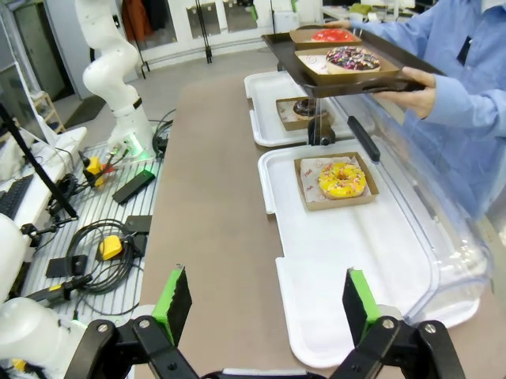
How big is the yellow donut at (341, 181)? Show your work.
True size ~ 9.3 cm
Edge pixels: (318, 183), (365, 177)
Apparent size = sqrt((365 - 318)**2 + (183 - 177)**2) = 47 px
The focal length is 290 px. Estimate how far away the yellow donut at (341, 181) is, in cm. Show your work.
Depth = focal length * true size / apparent size = 290 * 9.3 / 47 = 57.4 cm
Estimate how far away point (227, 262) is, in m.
0.479
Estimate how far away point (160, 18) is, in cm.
324.9
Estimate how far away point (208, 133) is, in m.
0.779
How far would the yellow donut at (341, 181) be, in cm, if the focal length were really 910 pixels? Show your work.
Depth = focal length * true size / apparent size = 910 * 9.3 / 47 = 180.1 cm
